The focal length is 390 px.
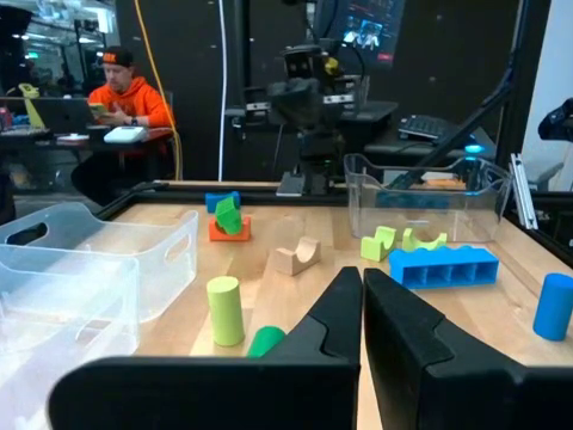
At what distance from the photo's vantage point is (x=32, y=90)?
108.05 inches

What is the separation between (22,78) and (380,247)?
334.4 cm

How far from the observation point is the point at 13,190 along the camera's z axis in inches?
116.14

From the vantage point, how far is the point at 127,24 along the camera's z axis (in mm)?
2233

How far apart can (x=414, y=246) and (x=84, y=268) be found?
41.4cm

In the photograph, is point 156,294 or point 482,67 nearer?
point 156,294

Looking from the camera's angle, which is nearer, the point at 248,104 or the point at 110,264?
the point at 110,264

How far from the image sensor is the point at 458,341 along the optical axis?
6.2cm

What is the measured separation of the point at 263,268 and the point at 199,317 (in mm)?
125

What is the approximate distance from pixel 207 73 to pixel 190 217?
1.953 meters

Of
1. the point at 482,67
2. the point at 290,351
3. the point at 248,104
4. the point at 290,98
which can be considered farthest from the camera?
the point at 482,67

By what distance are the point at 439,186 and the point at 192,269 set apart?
0.490m

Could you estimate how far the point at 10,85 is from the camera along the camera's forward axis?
2.922m

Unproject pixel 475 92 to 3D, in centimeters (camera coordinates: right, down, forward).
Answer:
(106.7, -69.1, 210.0)

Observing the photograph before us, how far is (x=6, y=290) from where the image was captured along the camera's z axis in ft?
1.400

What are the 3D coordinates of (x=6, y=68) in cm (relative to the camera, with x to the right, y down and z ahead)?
(-198.4, -104.0, 289.5)

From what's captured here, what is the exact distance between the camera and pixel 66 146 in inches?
89.39

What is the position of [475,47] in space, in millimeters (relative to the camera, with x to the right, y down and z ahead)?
(1029, -914, 2024)

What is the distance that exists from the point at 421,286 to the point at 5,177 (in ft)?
9.881

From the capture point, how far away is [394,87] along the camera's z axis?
6.957ft

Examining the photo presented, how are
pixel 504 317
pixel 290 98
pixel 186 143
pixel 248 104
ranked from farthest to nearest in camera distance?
pixel 186 143 > pixel 248 104 > pixel 290 98 > pixel 504 317

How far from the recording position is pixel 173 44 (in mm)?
2218

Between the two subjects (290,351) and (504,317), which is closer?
(290,351)
